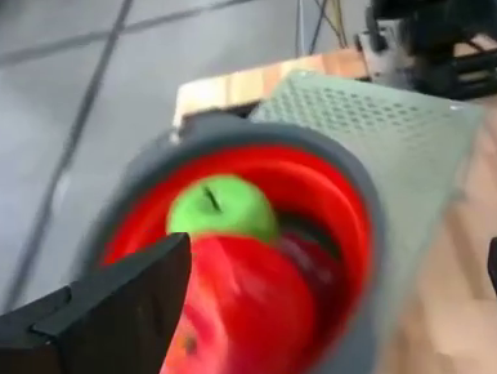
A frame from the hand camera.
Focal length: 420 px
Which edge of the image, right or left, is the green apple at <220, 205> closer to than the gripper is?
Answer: Left
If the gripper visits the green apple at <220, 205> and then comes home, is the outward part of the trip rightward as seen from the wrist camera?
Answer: No
